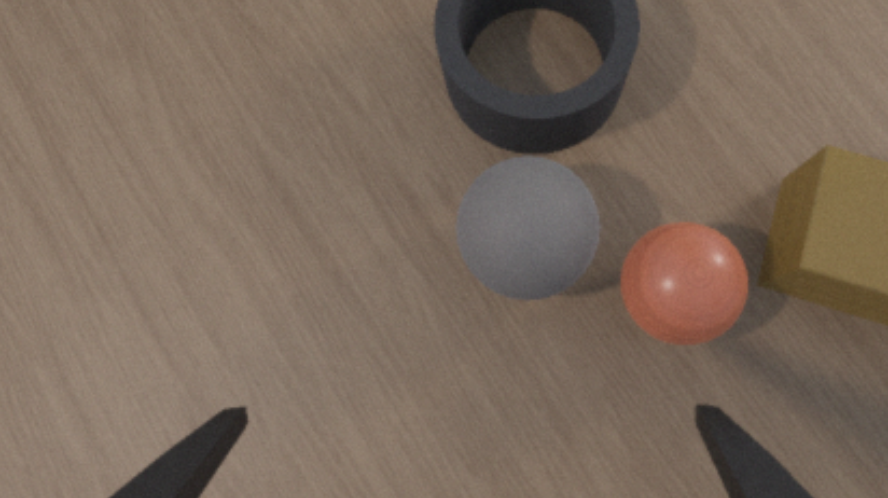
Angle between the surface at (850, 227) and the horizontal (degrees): 0°
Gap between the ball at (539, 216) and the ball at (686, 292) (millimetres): 15 millimeters
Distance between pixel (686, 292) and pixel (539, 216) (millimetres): 69 millimeters
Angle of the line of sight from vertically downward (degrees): 14°
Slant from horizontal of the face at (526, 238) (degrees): 21°
